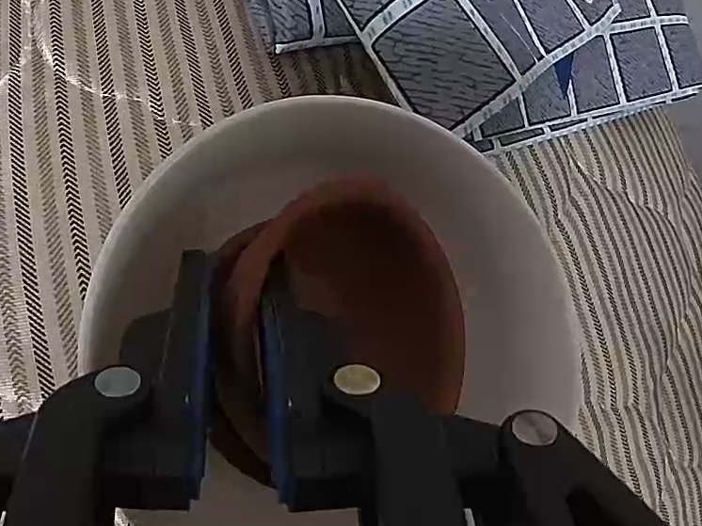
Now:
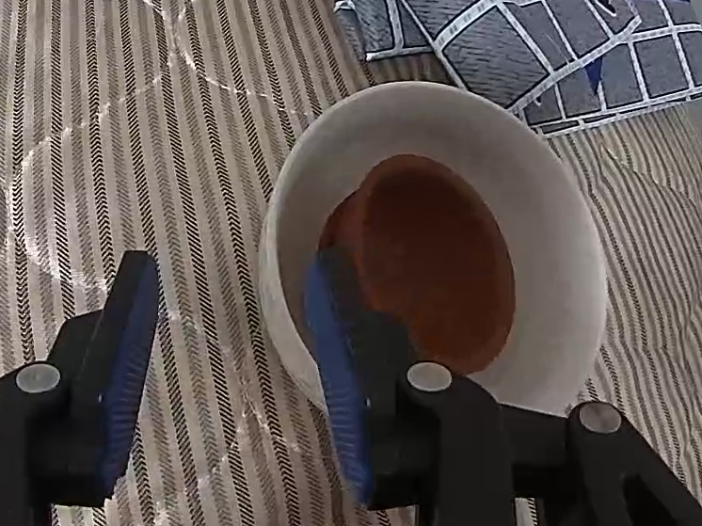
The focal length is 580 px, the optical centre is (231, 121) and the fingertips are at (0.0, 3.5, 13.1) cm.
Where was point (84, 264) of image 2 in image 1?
out of view
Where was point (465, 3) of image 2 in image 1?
out of view
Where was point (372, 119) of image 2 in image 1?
[274, 140]
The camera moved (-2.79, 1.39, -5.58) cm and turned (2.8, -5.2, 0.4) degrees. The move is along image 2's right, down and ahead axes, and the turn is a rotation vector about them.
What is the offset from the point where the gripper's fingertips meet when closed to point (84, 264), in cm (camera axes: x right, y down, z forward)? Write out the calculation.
Same point in image 1: out of view, so can't triangulate
Estimated depth ≈ 19.7 cm
Right of the camera ≈ -5.2 cm
Down from the camera ≈ 5.1 cm
From the fingertips = (right, down, depth) - fingertips = (-5.2, 5.1, 19.7) - (0.0, 3.5, 13.1) = (-5.2, 1.6, 6.6) cm
Between the fingers? no
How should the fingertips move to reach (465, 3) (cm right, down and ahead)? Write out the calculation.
Same point in image 1: out of view, so can't triangulate
Estimated depth ≈ 22.5 cm
Right of the camera ≈ 9.8 cm
Down from the camera ≈ -5.0 cm
From the fingertips = (right, down, depth) - fingertips = (9.8, -5.0, 22.5) - (0.0, 3.5, 13.1) = (9.8, -8.5, 9.4) cm
Between the fingers? no
